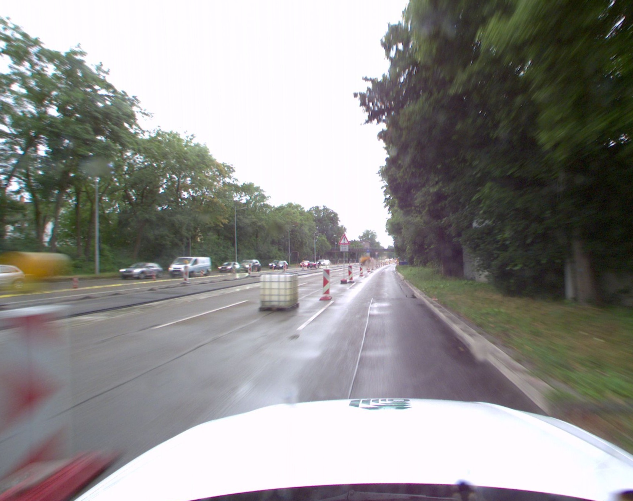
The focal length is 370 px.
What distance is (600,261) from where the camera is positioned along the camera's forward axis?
28.0ft

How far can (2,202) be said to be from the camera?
25.8 m

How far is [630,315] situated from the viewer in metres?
6.86

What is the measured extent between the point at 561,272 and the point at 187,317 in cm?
1105

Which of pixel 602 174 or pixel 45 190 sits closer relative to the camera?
pixel 602 174

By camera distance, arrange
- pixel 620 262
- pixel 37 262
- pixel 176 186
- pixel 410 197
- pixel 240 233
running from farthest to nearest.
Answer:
1. pixel 240 233
2. pixel 176 186
3. pixel 37 262
4. pixel 410 197
5. pixel 620 262

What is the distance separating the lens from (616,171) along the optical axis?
24.7 ft

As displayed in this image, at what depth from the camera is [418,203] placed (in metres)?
19.9

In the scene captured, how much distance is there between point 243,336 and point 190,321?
9.57ft

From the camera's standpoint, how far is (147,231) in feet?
142

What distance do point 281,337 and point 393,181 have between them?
16.0 m

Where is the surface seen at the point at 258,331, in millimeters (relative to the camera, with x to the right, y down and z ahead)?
(-1224, 1791, 8564)

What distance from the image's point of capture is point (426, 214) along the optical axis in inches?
798

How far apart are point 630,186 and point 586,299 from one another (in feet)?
9.68

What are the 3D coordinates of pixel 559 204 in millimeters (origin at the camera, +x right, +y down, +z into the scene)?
(6030, -1122, 8330)

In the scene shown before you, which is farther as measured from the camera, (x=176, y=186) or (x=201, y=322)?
(x=176, y=186)

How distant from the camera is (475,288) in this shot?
1361cm

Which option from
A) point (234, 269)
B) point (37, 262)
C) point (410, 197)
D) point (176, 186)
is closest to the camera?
point (410, 197)

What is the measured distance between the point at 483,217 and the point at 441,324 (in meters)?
4.26

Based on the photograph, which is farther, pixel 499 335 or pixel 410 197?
pixel 410 197

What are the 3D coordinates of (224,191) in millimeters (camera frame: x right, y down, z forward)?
(-12608, -8335, 56148)

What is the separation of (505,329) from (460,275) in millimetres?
17933

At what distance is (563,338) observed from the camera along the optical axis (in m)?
5.53
